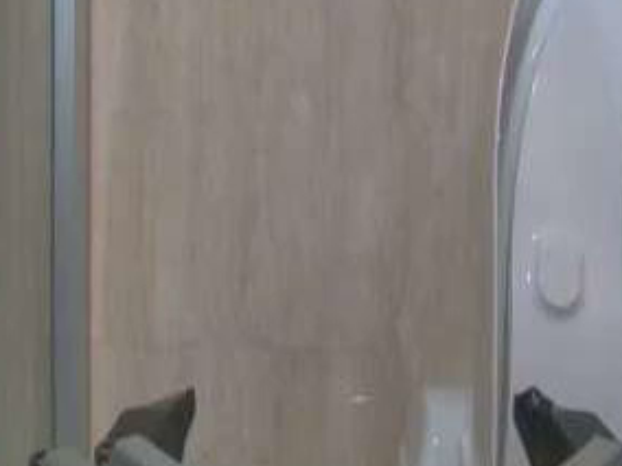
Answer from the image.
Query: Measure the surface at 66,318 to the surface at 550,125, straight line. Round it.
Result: about 51 cm
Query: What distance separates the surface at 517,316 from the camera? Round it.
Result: about 47 cm
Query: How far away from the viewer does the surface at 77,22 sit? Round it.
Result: about 74 cm
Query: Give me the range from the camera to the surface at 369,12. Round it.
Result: about 78 cm
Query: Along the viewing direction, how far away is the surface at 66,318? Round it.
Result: about 75 cm
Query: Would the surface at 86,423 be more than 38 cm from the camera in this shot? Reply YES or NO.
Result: YES
